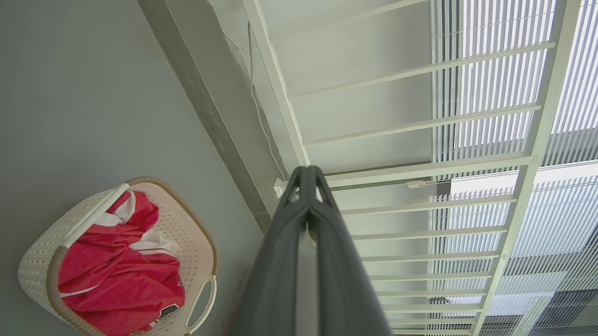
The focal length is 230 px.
true distance the spot at pixel (83, 256) to the spot at pixel (78, 12) - 45.6 centimetres.
camera-to-spot at pixel (78, 12) distance - 41.5 centimetres.
range to the spot at pixel (360, 135) - 81.9 centimetres.
depth order the spot at pixel (183, 234) vs the spot at pixel (255, 163) - farther - The spot at pixel (255, 163).
the spot at pixel (208, 64) distance from viewpoint - 68.4 centimetres.
3D dist the spot at pixel (255, 163) to the spot at pixel (456, 230) - 96.3 centimetres.
lens-to-spot at pixel (456, 230) distance - 102.8 centimetres.
distance the spot at pixel (360, 135) to the spot at pixel (183, 234) - 63.1 centimetres.
